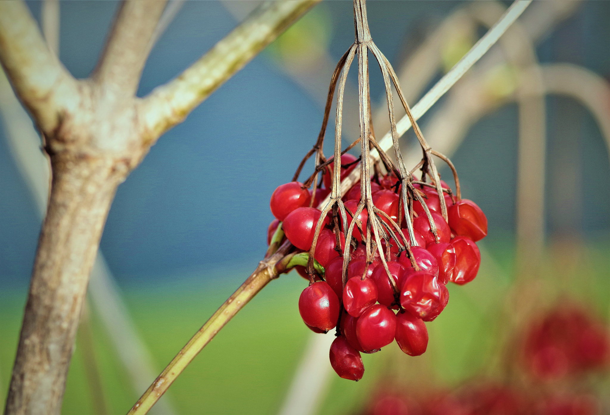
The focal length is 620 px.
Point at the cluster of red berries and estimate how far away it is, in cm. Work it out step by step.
Position in the image: (372, 275)
Edges: (304, 276), (478, 251)
Size in the image = √((478 - 304)² + (276 - 251)²) = 176 px
Physical size ≈ 3.4 cm
Distance from the camera = focal length · physical size / size in the image = 620 · 3.4 / 176 = 12.0 cm
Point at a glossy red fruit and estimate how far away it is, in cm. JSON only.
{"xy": [319, 306], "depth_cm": 11.6}
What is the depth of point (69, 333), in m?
0.132
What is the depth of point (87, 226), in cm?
13.1
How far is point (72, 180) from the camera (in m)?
0.129
